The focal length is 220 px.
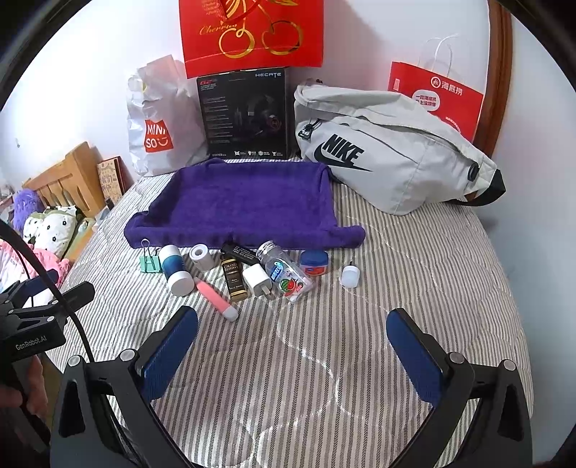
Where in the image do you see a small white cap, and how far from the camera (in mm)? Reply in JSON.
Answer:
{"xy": [350, 276], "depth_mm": 276}

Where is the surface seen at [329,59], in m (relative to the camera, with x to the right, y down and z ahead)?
(0.089, -0.440, 0.385)

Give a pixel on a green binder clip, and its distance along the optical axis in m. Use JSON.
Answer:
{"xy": [149, 262], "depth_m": 0.298}

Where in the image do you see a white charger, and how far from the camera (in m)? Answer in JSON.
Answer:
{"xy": [257, 280], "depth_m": 0.264}

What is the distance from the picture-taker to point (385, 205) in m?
0.372

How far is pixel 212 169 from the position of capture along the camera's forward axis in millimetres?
446

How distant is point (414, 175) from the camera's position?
300 mm

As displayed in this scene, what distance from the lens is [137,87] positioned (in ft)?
0.951

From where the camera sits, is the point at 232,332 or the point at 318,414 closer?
the point at 318,414

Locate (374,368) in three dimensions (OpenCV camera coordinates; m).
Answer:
(0.091, 0.138, 0.208)

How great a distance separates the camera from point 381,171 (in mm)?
337

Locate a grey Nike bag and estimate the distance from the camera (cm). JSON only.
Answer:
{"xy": [389, 155], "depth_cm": 31.6}

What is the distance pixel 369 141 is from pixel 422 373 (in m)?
0.367

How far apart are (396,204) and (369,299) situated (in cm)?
18.8

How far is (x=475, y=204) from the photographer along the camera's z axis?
369 millimetres

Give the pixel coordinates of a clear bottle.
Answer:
[288, 275]

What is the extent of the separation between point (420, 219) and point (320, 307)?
0.271 metres

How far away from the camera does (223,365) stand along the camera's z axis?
214 millimetres

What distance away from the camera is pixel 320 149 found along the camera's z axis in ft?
1.393

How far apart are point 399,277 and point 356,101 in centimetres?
32.8

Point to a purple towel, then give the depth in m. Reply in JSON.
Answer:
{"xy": [245, 202], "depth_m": 0.401}

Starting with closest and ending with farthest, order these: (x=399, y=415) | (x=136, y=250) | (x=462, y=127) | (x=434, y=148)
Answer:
(x=399, y=415), (x=434, y=148), (x=136, y=250), (x=462, y=127)

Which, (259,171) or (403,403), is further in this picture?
(259,171)
